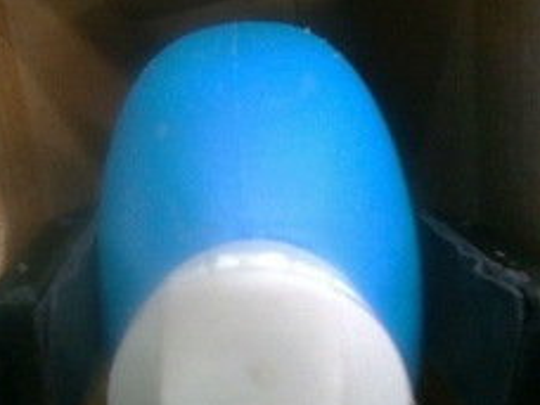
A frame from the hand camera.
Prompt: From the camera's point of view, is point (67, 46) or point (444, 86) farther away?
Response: Point (67, 46).

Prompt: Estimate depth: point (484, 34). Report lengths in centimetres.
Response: 9.9 cm.

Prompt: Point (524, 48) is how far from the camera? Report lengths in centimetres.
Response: 8.7 cm.

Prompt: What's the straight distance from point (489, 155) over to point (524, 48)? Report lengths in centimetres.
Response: 1.7 cm.

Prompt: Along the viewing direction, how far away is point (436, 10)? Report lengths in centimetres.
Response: 11.3 cm.

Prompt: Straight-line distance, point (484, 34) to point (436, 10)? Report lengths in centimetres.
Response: 1.7 cm.

